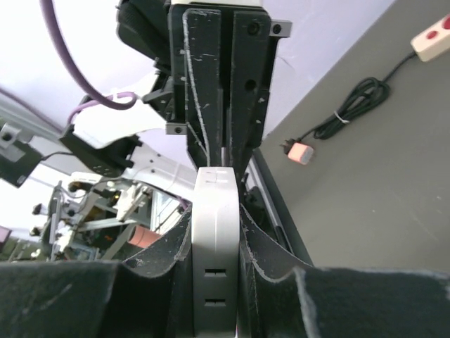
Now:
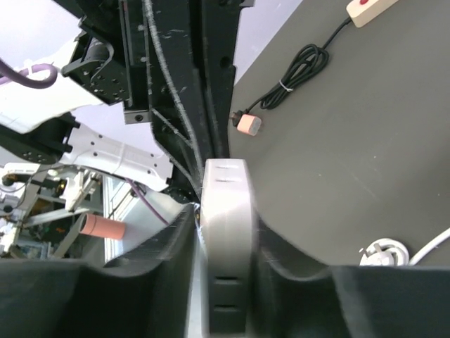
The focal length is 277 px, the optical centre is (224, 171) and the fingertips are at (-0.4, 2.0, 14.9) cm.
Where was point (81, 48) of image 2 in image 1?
[160, 81]
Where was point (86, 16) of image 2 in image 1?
[158, 57]
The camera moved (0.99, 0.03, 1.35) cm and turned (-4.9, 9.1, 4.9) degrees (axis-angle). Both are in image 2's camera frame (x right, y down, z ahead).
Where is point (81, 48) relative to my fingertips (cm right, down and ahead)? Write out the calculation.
Same point in image 1: (160, 81)
Lens distortion: too large to triangulate
Depth by eye ≈ 28.2 cm
Right of the camera ≈ -14.9 cm
Down from the camera ≈ -12.6 cm
From the fingertips = (right, down, depth) - fingertips = (-14.9, -12.6, 28.2) - (-0.4, 2.0, 14.9) = (-14.5, -14.6, 13.3) cm
Between the fingers? no
